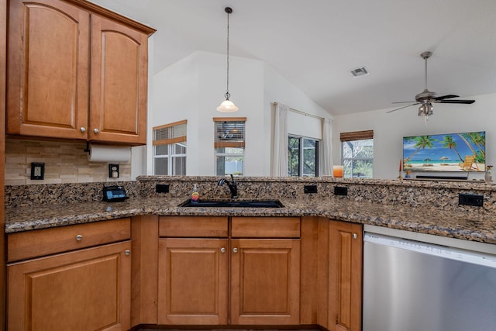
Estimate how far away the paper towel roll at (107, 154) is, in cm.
175.8
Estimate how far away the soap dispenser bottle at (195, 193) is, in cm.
185.3
